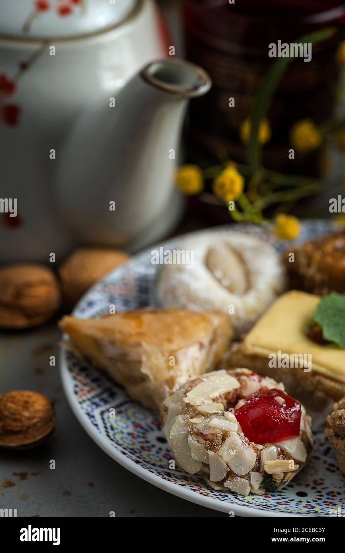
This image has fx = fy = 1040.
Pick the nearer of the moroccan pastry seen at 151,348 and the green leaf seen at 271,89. I'd say the moroccan pastry.
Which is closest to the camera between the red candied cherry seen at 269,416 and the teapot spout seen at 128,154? Looks like the red candied cherry.
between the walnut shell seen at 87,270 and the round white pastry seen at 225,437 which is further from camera Probably the walnut shell.
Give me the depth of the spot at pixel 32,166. Close to 0.378 m.
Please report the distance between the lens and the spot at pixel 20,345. Around 0.379 m.
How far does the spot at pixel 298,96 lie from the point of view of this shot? The depth is 0.413 m.
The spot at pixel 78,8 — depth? I'd say 0.368 m.
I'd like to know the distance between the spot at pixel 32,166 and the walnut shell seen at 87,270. 0.044 m
